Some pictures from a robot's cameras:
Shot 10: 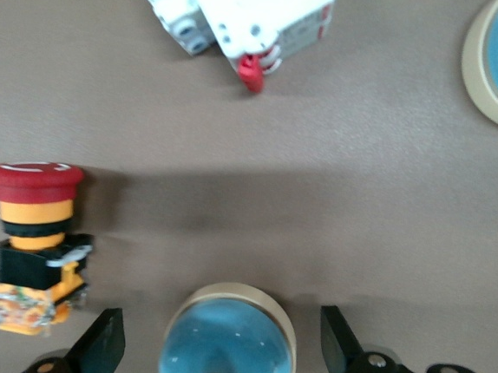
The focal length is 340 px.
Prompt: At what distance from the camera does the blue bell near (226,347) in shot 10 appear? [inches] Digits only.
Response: 5.3

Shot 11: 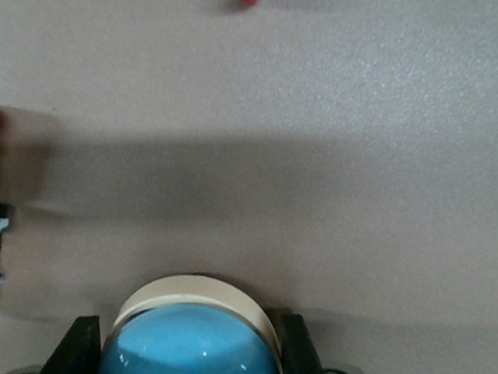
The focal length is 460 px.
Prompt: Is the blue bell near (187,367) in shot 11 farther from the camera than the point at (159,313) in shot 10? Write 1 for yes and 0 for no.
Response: 0

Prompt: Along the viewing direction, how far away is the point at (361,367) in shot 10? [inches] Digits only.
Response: 4.0

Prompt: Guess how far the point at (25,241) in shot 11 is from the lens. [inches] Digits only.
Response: 6.4

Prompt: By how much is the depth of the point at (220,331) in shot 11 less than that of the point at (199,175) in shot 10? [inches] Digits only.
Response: 1.1

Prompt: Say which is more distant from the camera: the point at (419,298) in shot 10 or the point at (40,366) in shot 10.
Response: point at (419,298) in shot 10

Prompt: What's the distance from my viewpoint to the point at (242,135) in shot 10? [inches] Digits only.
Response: 6.2

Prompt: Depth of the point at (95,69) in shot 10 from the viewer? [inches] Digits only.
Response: 6.5

